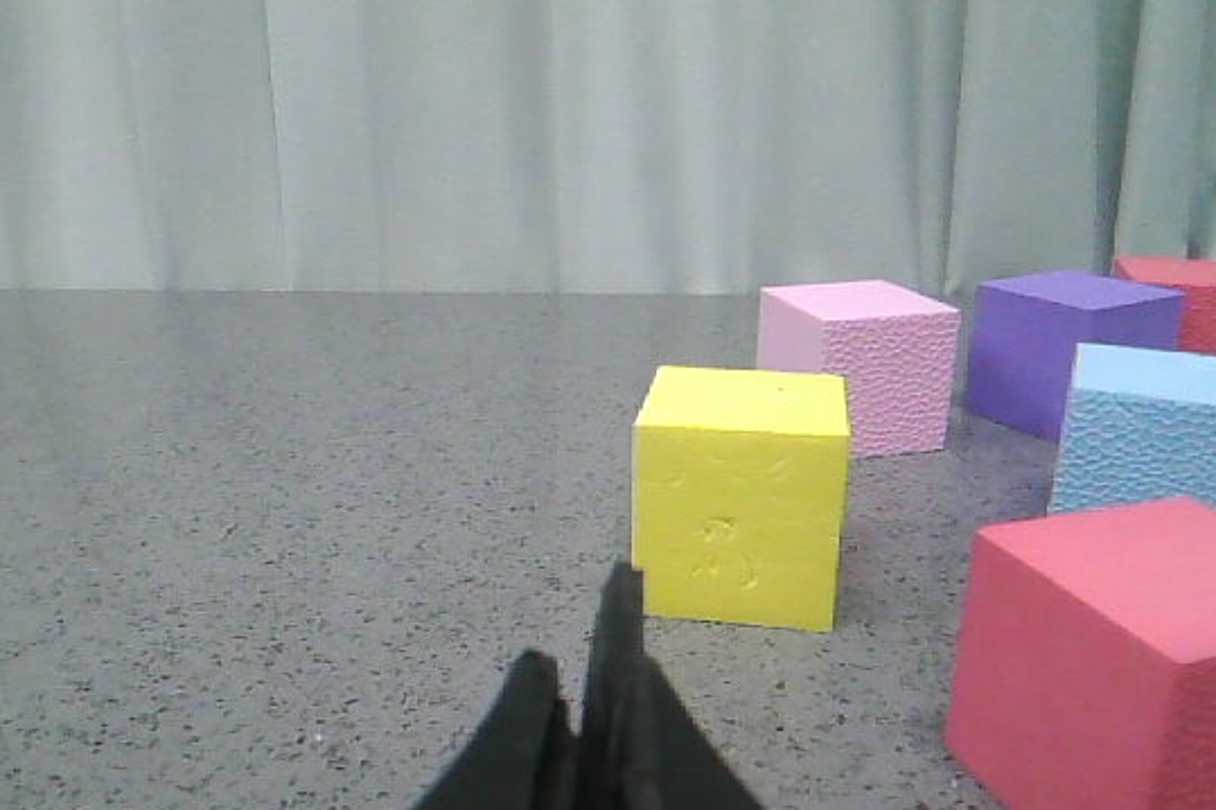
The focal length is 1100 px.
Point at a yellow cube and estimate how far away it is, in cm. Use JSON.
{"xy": [743, 495], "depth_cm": 31.3}
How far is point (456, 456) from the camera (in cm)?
45.9
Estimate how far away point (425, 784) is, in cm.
25.9
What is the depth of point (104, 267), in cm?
75.3
